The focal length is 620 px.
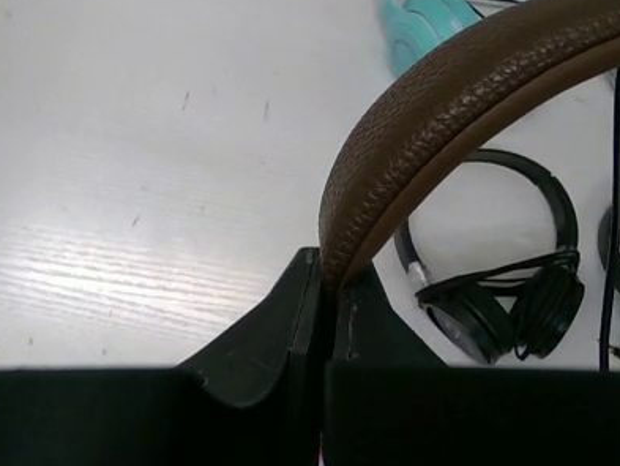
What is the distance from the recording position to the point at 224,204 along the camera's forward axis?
1.597ft

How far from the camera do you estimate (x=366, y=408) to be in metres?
0.034

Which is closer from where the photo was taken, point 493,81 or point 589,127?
point 493,81

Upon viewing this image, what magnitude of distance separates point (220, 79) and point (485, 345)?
0.290 metres

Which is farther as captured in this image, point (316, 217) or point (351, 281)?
point (316, 217)

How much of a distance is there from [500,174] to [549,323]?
5.47 inches

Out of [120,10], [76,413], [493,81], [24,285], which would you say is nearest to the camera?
[76,413]

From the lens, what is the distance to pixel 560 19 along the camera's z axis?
4.02 inches

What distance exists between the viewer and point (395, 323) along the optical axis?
0.099 metres

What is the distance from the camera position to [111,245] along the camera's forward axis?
1.558ft

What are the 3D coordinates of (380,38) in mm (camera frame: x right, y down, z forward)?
(61, -166, 519)

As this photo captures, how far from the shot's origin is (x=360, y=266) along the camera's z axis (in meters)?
0.121

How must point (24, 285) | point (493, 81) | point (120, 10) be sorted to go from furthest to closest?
point (120, 10), point (24, 285), point (493, 81)

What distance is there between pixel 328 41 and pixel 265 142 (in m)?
0.104

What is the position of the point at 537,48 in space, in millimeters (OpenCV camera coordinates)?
(39, -32, 102)

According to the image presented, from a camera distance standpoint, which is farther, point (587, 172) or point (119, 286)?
point (587, 172)

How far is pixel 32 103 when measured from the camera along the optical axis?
486 mm

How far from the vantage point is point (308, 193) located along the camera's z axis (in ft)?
1.619

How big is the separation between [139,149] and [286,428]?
442 mm

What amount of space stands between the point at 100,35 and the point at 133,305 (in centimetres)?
21.5

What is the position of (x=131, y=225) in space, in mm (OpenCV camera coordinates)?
(-133, -7, 478)

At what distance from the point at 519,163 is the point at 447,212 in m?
0.072

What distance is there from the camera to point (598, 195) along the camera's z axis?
51.5 cm
